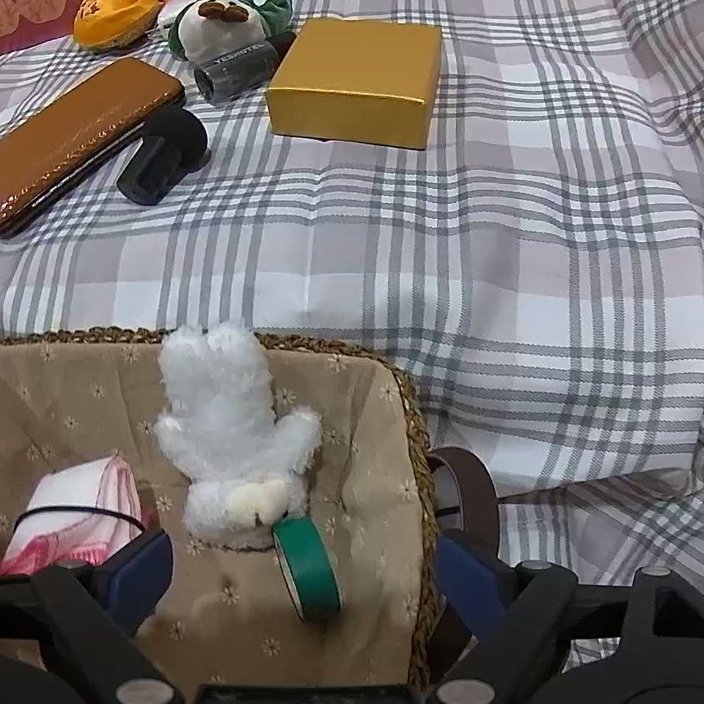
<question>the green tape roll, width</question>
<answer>20 mm.</answer>
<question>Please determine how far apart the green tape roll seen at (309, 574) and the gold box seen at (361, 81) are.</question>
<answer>241 mm.</answer>
